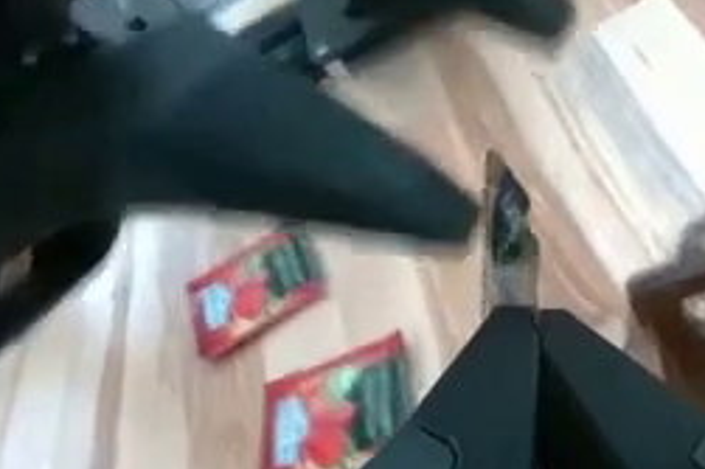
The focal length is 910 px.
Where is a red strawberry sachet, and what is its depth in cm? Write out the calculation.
Position in the image: (338, 405)
Endpoints: (263, 453), (409, 394)
Size in the image = √((409 - 263)² + (453 - 394)²) = 157 px
Physical size ≈ 7.1 cm
Distance from the camera = focal length × physical size / size in the image = 910 × 7.1 / 157 = 41.2 cm
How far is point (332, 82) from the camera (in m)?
0.591
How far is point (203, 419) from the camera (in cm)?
43.7
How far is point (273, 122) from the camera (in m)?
0.147
